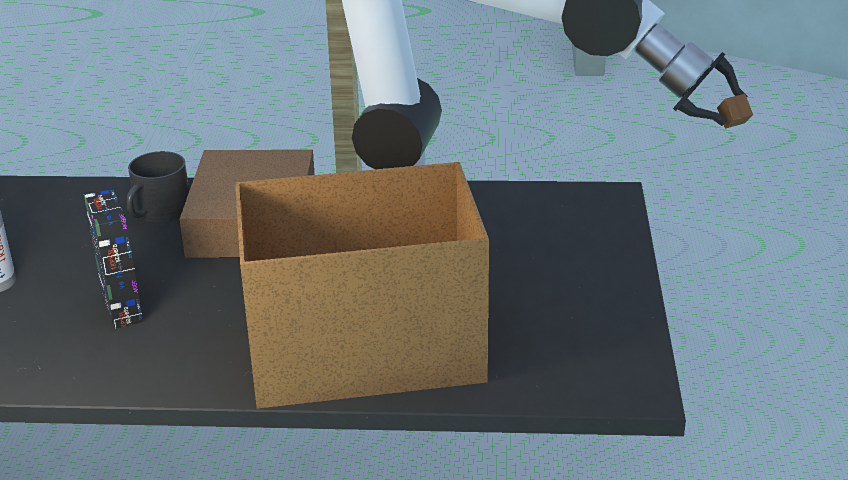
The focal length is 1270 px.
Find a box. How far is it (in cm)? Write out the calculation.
Location: (113, 257)
Edge pixels: (101, 190), (127, 325)
Size in the image = √((127 − 101)² + (325 − 190)²) = 137 px
Actual size ≈ 19.1 cm
Distance = focal length × actual size ÷ size in the image = 1270 × 19.1 ÷ 137 = 177.1 cm
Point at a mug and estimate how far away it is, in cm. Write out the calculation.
Location: (157, 186)
Edge pixels: (131, 187), (188, 187)
Size in the image = 188 − 131 = 57 px
Actual size ≈ 9.1 cm
Distance = focal length × actual size ÷ size in the image = 1270 × 9.1 ÷ 57 = 202.8 cm
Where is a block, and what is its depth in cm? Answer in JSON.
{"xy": [735, 110], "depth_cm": 172.6}
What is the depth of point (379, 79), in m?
1.814
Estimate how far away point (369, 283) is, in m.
1.542
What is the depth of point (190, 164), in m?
3.629
